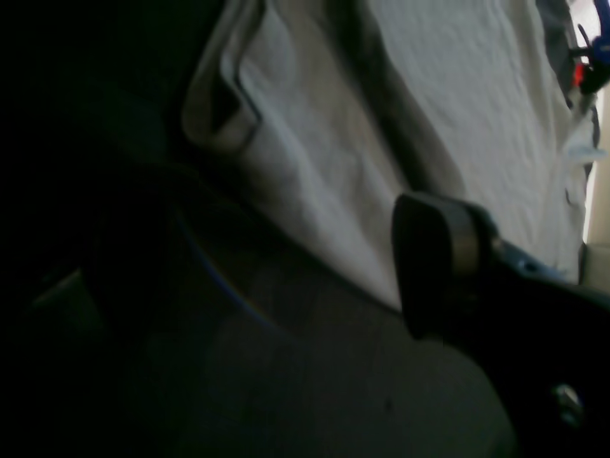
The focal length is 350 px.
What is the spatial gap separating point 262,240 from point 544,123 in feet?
1.396

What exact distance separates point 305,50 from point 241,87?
46 millimetres

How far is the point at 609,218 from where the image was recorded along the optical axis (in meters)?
0.636

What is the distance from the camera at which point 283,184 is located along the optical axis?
149 mm

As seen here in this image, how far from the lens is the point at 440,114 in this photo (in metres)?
0.249

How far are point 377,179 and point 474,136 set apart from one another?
0.499 feet

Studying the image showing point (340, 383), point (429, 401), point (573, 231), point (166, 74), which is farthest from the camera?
point (573, 231)

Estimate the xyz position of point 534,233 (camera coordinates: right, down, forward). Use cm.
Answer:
(27.0, 0.5, 42.1)

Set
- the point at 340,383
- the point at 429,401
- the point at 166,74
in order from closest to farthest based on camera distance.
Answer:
the point at 166,74 < the point at 340,383 < the point at 429,401

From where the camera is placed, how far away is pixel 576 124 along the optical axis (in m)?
0.521

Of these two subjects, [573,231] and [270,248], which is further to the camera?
[573,231]

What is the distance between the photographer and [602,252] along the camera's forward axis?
0.630 meters

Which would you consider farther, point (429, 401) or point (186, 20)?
point (429, 401)

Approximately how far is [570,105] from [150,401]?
618 millimetres

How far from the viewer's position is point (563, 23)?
0.462 m

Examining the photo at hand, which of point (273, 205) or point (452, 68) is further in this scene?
point (452, 68)

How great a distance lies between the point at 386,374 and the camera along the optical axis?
22.2 cm

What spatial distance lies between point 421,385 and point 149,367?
8.12 inches

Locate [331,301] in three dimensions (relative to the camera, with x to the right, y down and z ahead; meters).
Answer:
(0.014, 0.038, 0.183)

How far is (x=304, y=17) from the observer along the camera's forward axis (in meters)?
0.160

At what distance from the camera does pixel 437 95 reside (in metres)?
0.245

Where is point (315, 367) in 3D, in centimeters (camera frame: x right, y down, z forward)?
(0.5, 7.1, 17.8)

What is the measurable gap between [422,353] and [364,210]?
131mm
